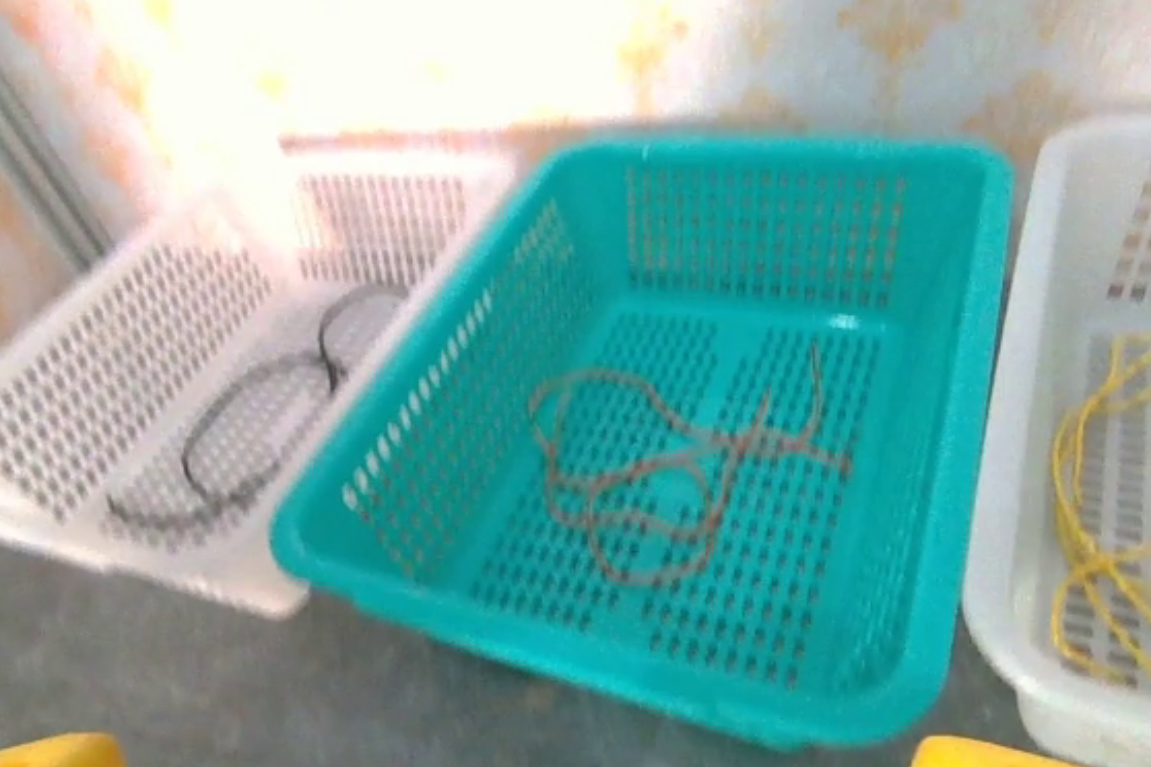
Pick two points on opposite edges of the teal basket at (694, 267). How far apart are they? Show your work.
Real size ~ 26.2 cm
Edge pixels: (373, 376), (976, 460)
Size in pixels = sqrt((976 - 373)**2 + (460 - 376)**2) = 609 px
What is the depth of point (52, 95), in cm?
68.9
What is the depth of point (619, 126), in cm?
52.8
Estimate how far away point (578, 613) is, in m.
0.401
